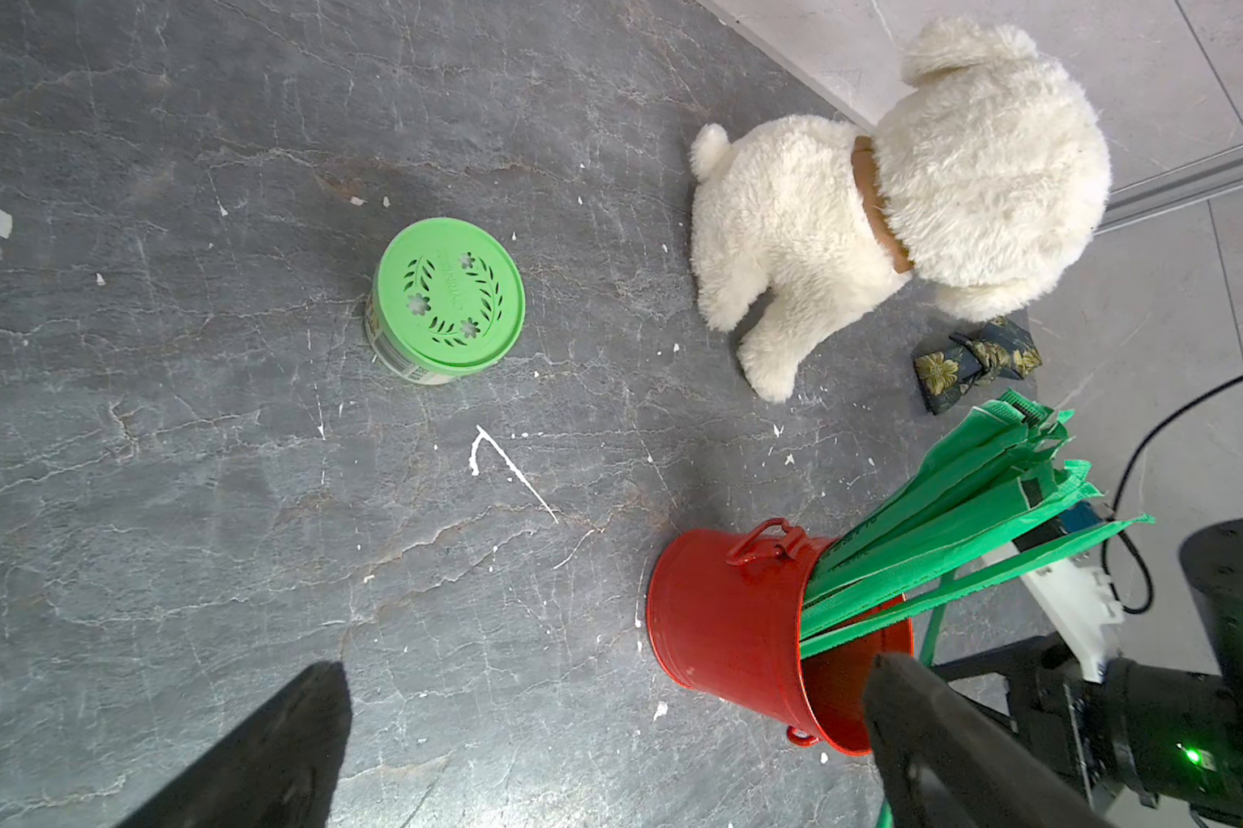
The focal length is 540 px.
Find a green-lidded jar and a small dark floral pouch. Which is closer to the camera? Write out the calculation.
Green-lidded jar: pixel (446, 299), depth: about 24.3 cm
Small dark floral pouch: pixel (992, 353), depth: about 57.8 cm
Depths: 24.3 < 57.8
Answer: green-lidded jar
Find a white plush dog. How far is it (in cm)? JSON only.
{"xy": [970, 191], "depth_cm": 28.6}
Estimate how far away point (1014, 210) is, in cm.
28.1
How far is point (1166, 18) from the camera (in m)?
0.49
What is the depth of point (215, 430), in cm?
23.1
